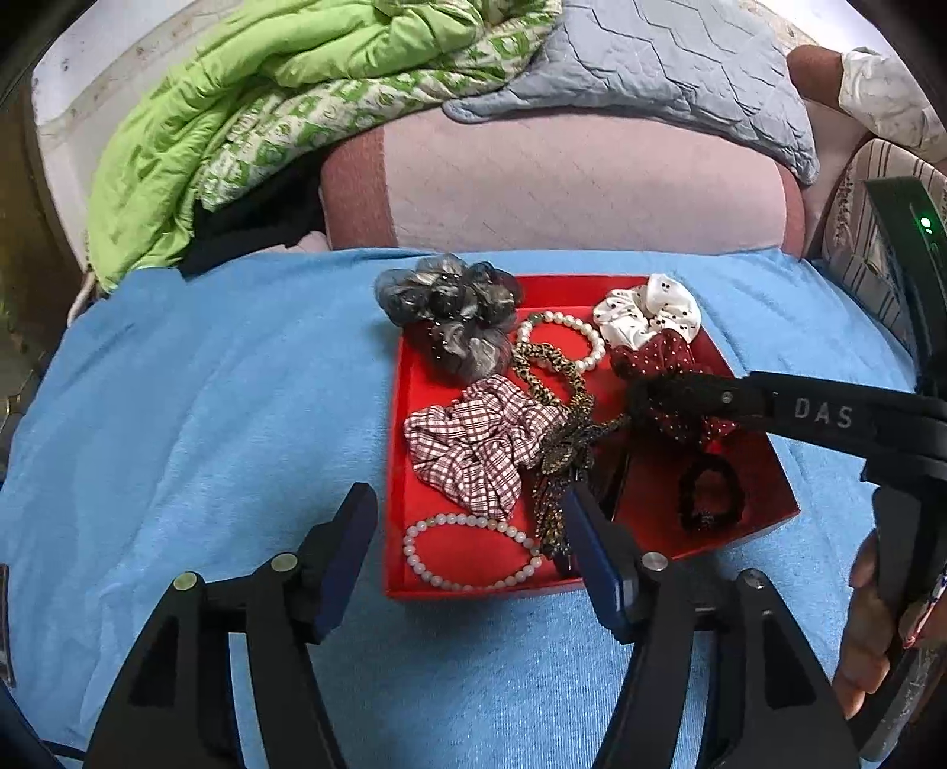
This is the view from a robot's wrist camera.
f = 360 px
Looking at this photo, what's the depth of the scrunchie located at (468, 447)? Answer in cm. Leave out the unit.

19.7

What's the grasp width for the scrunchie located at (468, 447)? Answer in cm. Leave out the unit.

6.5

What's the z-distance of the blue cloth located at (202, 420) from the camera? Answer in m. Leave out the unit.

0.237

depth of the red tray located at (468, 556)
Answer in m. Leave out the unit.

0.177

